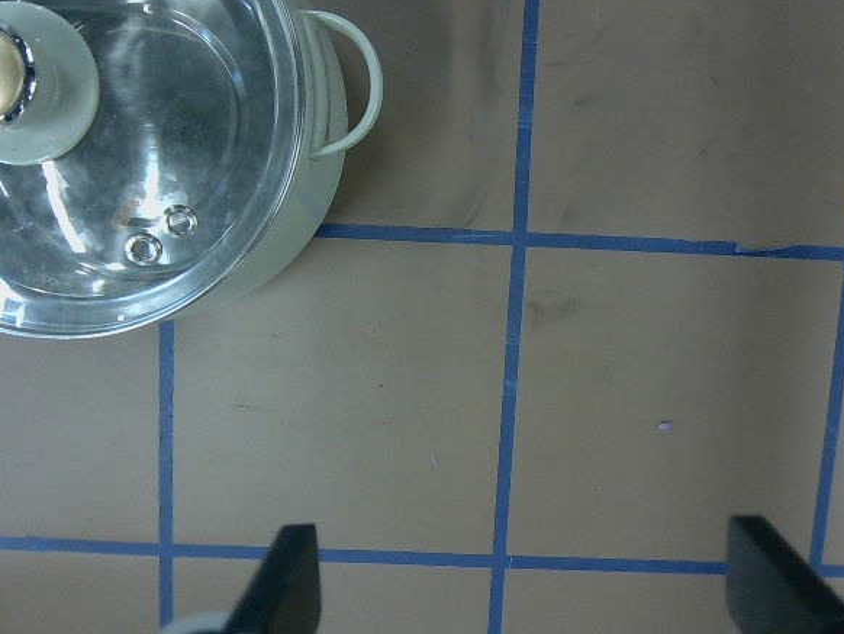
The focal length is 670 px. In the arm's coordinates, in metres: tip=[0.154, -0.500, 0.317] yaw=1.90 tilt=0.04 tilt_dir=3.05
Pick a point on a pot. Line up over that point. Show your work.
Pot: pixel (176, 137)
Going straight down, the gripper lands at: (479, 341)
Error right in the picture: about -0.162 m
Error up in the picture: about 0.127 m
Picture right, in the arm's axes = (cos(yaw), sin(yaw)) = (cos(1.90), sin(1.90)) = (-0.323, 0.946)
Picture up, in the arm's axes = (-sin(yaw), cos(yaw)) = (-0.946, -0.323)
Move = error right * picture right + error up * picture up = -0.162 * (-0.323, 0.946) + 0.127 * (-0.946, -0.323) = (-0.068, -0.194) m
Target = tip + move = (0.154, -0.500) + (-0.068, -0.194) = (0.086, -0.694) m
Distance to move = sqrt((-0.068)^2 + (-0.194)^2) = 0.206 m
Lined up already (within 0.02 m)? 0.206 >= 0.02, so no
